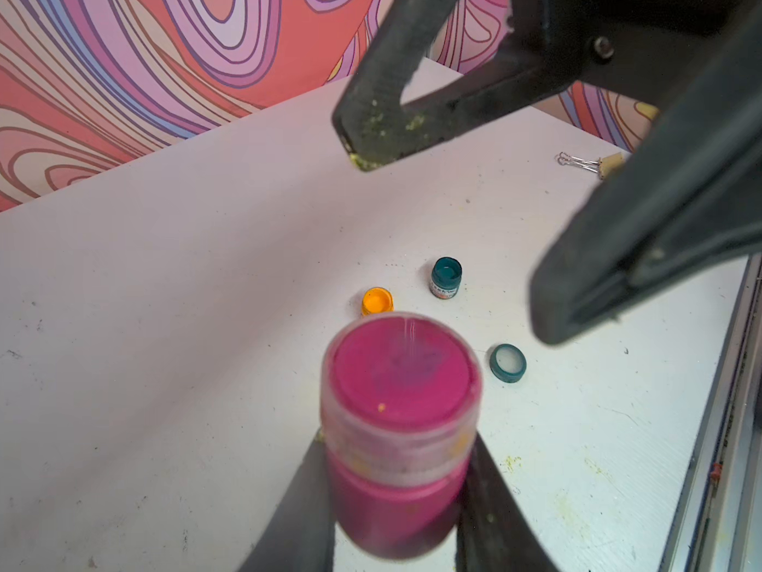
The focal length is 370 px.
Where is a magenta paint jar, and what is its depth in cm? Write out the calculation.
Position in the image: (405, 351)
Opposite edges: (322, 424), (472, 445)
Size in the image = √((472 - 322)² + (445 - 424)²) = 151 px
Physical size ≈ 3.1 cm
Depth = focal length · physical size / size in the image = 370 · 3.1 / 151 = 7.6 cm
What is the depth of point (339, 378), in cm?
7.5
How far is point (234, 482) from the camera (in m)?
0.283
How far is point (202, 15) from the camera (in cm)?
51.9
